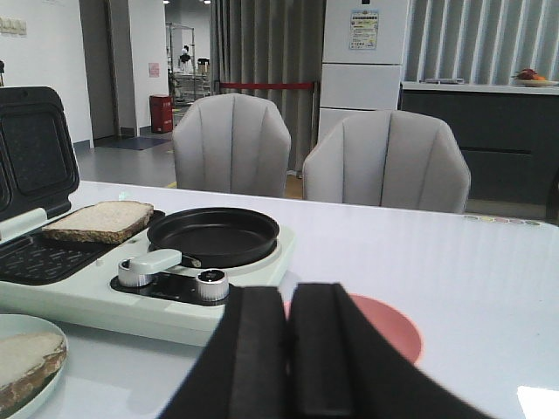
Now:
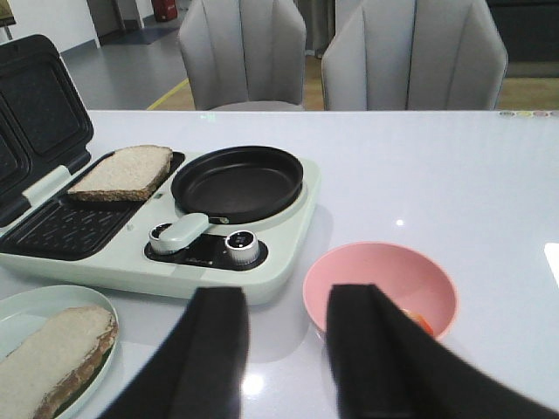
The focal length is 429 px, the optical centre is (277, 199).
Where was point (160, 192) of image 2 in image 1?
[135, 239]
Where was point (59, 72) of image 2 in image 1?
[60, 124]
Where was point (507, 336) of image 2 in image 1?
[474, 397]
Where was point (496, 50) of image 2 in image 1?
[461, 169]
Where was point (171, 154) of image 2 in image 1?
[152, 210]
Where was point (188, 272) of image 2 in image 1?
[152, 304]
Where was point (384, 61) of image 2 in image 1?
[360, 172]
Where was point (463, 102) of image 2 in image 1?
hidden
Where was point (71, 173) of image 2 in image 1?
[48, 217]
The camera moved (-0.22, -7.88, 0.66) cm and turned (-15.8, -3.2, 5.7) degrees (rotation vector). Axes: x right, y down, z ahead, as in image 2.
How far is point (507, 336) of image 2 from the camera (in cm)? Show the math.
Match in image 1: (474, 397)
Lens distortion: small
Corrected for the turn = (474, 397) rotated by (15.8, 3.2, -5.7) degrees = (500, 250)
Parallax in y = 250 - 336 = -86 px
Pixels from centre = 250 - 199 = 51 px
Depth = (focal length * move down - pixels from centre * move ahead) / parallax = (429 * (-7.88) - 51 * 0.66) / (-86) = (-3380.52 - 33.66) / (-86) = -3414.18 / (-86) = 39.7 cm
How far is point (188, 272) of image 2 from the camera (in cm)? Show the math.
Match in image 1: (152, 304)
Lens distortion: small
Corrected for the turn = (152, 304) rotated by (15.8, 3.2, -5.7) degrees = (186, 193)
Parallax in y = 193 - 272 = -79 px
Pixels from centre = 193 - 199 = -6 px
Depth = (focal length * move down - pixels from centre * move ahead) / parallax = (429 * (-7.88) - (-6) * 0.66) / (-79) = (-3380.52 - (-3.96)) / (-79) = -3376.56 / (-79) = 42.7 cm
